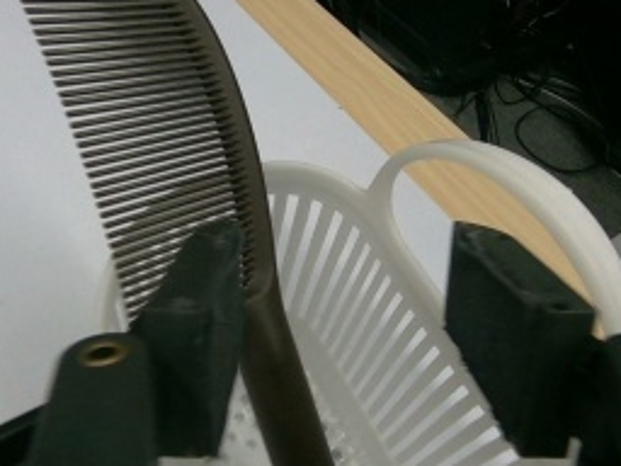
I want to know how far pixel (486, 115) is from the camera. (in centimetres) Tell me briefly. 154.4 cm.
Estimate the camera's range to pixel (328, 158). (in centimetres) Tell me briefly. The camera is 32.1 cm from pixel (328, 158).
what is distance of pixel (338, 234) to the camera
(in centimetres) Tell me briefly. 18.2 cm or so.
Tell me how far into the scene pixel (345, 357) sits, measured from the camera. (in centimetres) Tell me briefly. I'd estimate 20.8 cm.
Distance of pixel (593, 88) from the lens (centimetres)? Tell me briefly. About 157.7 cm from the camera.
What is the distance between the camera and pixel (321, 399) (centimetres)? Tell me briefly. I'd say 21.5 cm.
distance camera pixel (396, 83)
(in centimetres) Tell me briefly. Pixel (396, 83) sits about 41.3 cm away.
